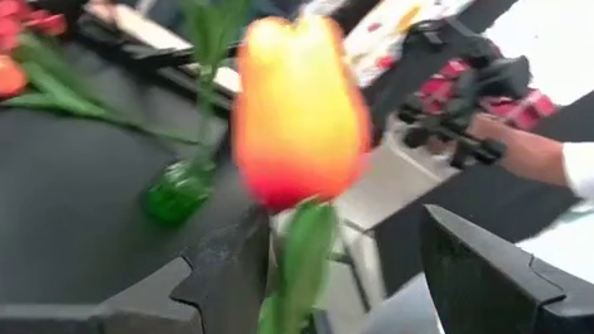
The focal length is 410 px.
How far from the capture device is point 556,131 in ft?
6.698

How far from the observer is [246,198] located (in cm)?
67.1

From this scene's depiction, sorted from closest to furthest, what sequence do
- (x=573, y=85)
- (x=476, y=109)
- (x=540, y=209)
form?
(x=476, y=109) < (x=540, y=209) < (x=573, y=85)

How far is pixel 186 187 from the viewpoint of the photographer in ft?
1.661

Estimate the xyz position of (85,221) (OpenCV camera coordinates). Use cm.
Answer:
(-22.6, 5.8, 44.5)

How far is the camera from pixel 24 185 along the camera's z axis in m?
0.421

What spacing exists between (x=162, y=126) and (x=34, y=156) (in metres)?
0.204

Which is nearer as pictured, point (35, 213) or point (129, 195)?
point (35, 213)

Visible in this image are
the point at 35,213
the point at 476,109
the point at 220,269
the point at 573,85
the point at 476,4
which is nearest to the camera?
the point at 220,269

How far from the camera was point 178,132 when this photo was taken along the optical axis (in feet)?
2.131

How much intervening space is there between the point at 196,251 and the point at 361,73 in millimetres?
3080

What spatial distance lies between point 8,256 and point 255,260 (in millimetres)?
381

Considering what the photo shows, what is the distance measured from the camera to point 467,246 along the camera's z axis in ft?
0.256

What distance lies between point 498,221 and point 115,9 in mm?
2142

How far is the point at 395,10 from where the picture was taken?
306.3cm

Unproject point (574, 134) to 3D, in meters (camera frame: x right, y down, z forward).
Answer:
(1.356, -0.160, 1.933)

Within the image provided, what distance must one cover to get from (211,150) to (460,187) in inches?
86.35

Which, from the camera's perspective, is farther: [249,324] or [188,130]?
[188,130]

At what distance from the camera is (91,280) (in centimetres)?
41.1

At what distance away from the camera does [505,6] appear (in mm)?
2392

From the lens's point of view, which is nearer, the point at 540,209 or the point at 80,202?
the point at 80,202

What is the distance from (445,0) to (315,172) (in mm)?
2999

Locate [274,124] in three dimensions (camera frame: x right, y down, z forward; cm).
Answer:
(-0.6, -1.1, 10.1)
